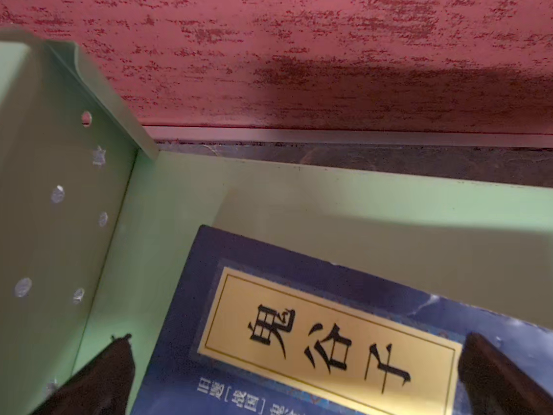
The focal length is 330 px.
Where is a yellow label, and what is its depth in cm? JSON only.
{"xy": [318, 346], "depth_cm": 11.7}
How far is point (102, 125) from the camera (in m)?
0.139
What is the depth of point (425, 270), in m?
0.150
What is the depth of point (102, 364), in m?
0.082
